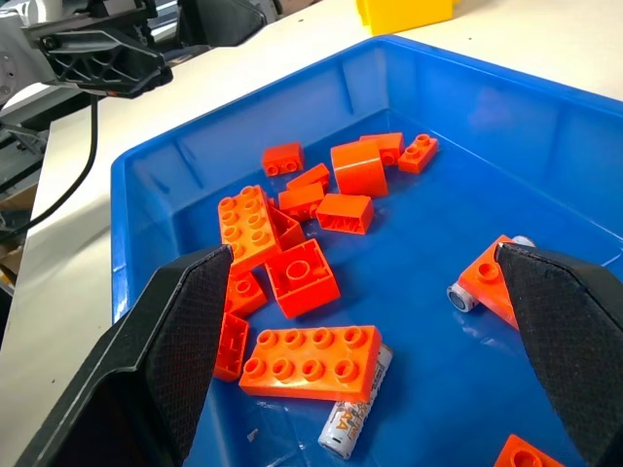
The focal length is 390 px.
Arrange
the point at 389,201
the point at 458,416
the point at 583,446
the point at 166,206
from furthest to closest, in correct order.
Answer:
the point at 166,206 > the point at 389,201 > the point at 458,416 > the point at 583,446

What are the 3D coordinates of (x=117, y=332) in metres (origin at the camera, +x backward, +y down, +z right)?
(-0.062, 0.017, -0.032)

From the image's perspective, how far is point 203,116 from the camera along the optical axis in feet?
0.938

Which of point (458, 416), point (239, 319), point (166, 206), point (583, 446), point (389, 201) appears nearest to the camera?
point (583, 446)

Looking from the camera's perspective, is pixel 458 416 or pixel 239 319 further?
pixel 239 319

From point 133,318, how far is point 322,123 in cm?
28.3

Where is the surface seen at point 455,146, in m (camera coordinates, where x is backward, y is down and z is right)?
(-0.266, -0.058, 0.099)

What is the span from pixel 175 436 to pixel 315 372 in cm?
9.7

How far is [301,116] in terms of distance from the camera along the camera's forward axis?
314 millimetres

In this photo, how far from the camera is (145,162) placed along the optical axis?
28.4 cm

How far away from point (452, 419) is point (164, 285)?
12.6 cm

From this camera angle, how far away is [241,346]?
19.2 centimetres

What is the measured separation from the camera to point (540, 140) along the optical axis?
19.9 cm

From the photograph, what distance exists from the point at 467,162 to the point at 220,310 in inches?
8.34

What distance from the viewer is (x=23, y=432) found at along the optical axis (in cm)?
20.7

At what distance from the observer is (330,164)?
0.302 metres

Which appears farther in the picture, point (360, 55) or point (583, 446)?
point (360, 55)

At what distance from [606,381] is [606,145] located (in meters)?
0.148

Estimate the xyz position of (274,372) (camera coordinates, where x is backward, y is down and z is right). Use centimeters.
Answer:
(-16.7, 6.2, -1.6)

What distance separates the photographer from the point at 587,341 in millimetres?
67

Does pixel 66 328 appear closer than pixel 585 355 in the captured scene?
No

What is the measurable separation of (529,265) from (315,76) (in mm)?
258

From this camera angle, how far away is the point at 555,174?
0.201 m
